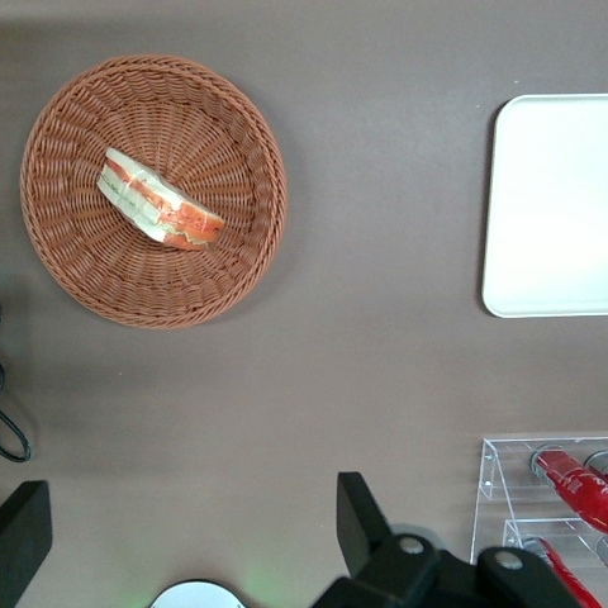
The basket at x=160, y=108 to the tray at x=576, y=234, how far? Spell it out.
fifty-three centimetres
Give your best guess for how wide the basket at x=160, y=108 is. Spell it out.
twenty-nine centimetres
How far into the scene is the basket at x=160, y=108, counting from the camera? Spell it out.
fifty-six centimetres
